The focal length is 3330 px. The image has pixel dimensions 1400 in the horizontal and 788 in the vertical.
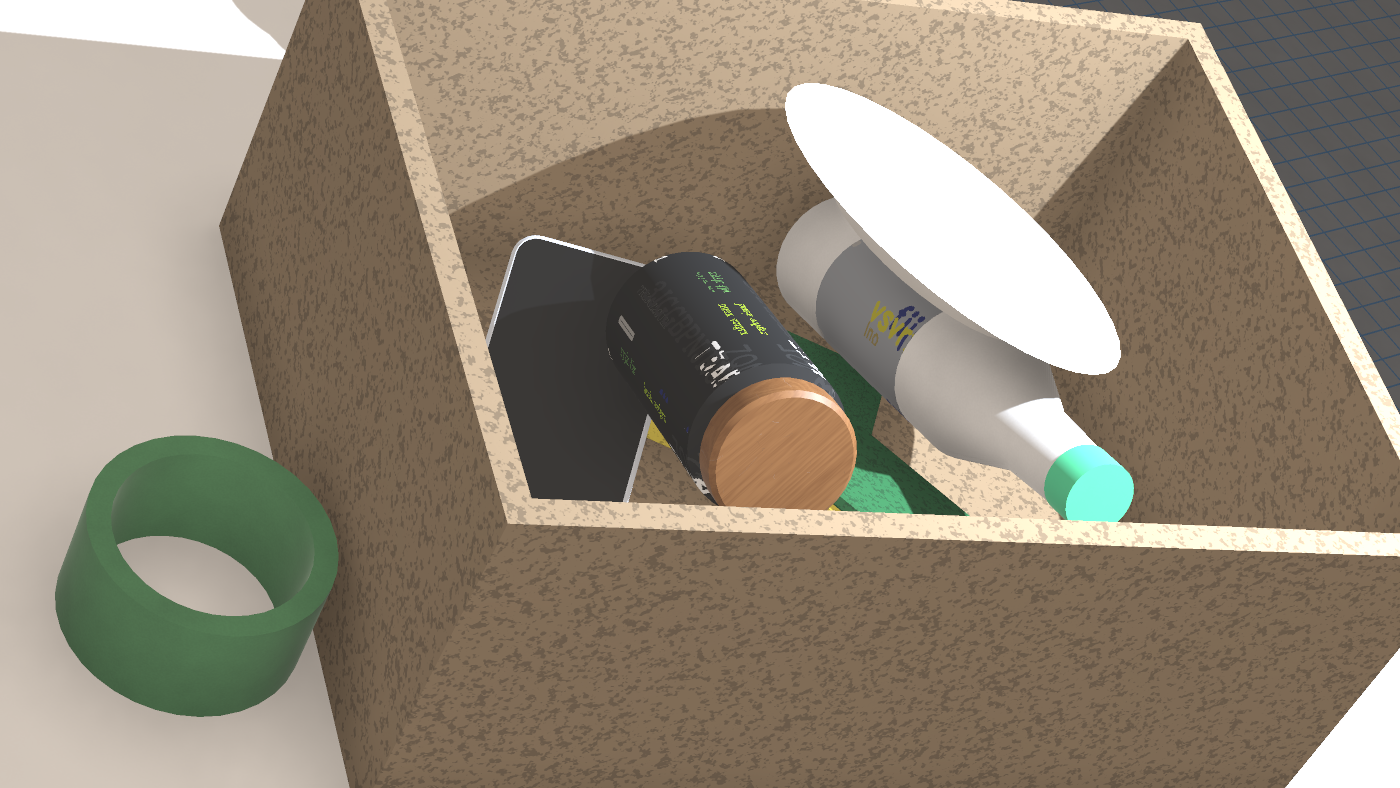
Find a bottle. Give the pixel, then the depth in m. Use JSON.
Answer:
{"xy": [945, 371], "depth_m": 1.335}

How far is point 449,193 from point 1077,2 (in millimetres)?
2006

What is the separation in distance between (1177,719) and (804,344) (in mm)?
240

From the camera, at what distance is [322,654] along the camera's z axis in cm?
125.1

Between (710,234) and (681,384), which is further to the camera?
(710,234)

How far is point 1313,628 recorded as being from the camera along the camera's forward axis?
4.202 ft

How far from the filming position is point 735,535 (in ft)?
3.724

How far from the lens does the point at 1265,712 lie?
4.331ft

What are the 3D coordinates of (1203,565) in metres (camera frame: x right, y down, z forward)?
(0.186, 0.063, 1.226)

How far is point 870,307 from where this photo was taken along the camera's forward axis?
1385 millimetres

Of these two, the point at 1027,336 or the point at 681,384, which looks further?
the point at 1027,336

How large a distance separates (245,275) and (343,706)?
21.5cm

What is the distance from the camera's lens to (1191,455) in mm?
1425

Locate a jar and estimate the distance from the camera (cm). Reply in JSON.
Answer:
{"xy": [729, 386], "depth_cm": 119.8}

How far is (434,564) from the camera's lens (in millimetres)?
1153

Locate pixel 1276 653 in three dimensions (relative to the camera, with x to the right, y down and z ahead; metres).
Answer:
(0.223, 0.100, 1.288)

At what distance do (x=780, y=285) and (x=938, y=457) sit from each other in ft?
0.335

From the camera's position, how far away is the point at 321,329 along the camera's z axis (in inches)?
50.02

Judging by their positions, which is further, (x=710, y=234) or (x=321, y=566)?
(x=710, y=234)
